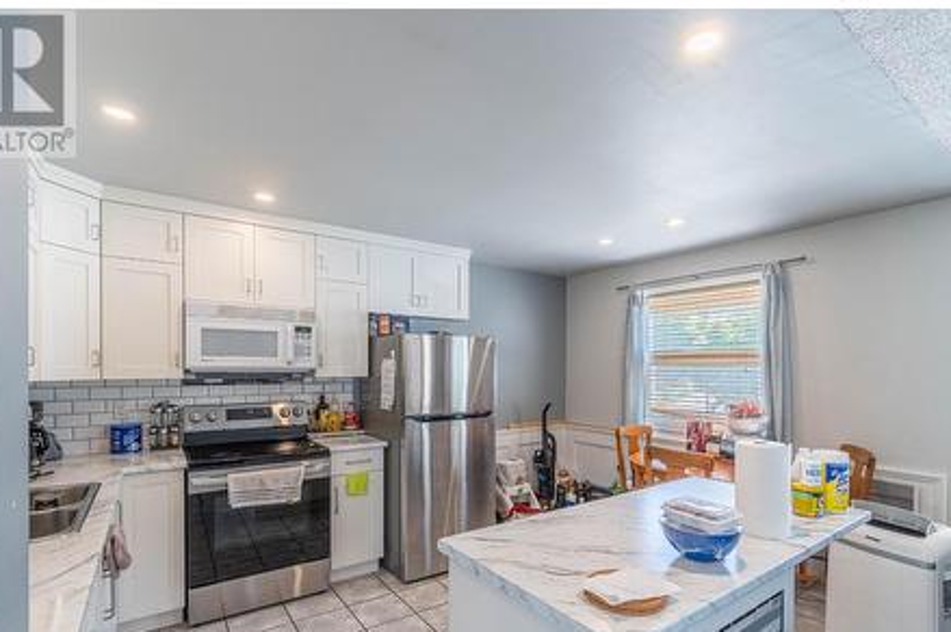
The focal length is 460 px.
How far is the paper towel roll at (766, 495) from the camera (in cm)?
146.3
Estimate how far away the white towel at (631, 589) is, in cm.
109.9
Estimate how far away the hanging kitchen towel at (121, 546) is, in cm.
174.4
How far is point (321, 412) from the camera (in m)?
3.484
